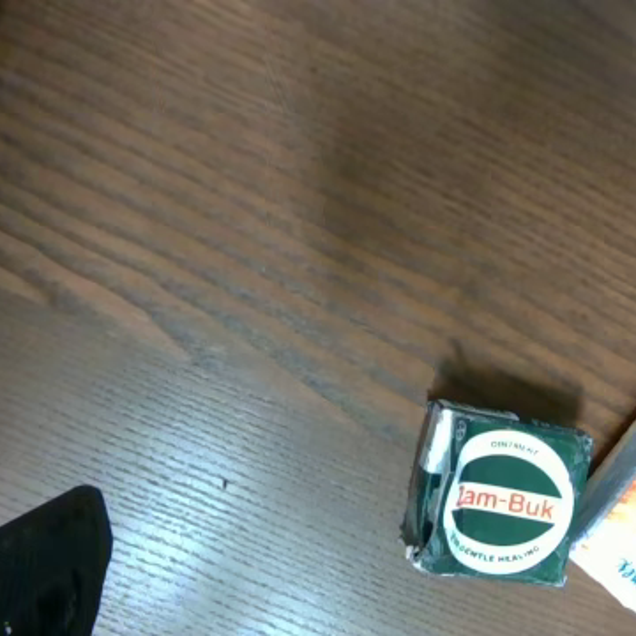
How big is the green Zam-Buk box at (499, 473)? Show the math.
Physical span ≈ 6.2 cm
Edges: (478, 576), (512, 415)
Span in pixels = √((512 - 478)² + (576 - 415)²) = 165 px
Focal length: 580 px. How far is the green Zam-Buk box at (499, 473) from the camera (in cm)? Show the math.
Depth = focal length × physical span / span in pixels = 580 × 6.2 / 165 = 21.8 cm
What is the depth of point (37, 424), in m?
0.228
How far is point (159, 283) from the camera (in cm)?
23.0
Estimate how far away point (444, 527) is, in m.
0.212
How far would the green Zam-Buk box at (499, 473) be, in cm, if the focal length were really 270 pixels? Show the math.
Depth = focal length × physical span / span in pixels = 270 × 6.2 / 165 = 10.1 cm
